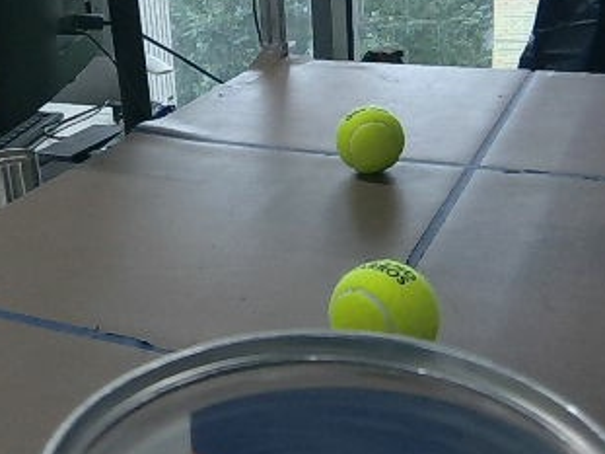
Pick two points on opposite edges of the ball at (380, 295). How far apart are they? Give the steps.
Actual size ≈ 6.3 cm
Endpoints: (332, 290), (437, 303)
Apparent size = √((437 − 332)² + (303 − 290)²) = 106 px
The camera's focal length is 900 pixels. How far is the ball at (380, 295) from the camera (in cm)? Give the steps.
Depth = focal length × actual size ÷ apparent size = 900 × 6.3 ÷ 106 = 53.5 cm
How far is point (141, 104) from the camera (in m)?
1.231
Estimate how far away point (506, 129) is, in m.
1.013
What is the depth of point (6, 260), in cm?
75.4
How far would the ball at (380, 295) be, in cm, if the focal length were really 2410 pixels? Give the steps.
Depth = focal length × actual size ÷ apparent size = 2410 × 6.3 ÷ 106 = 143.2 cm
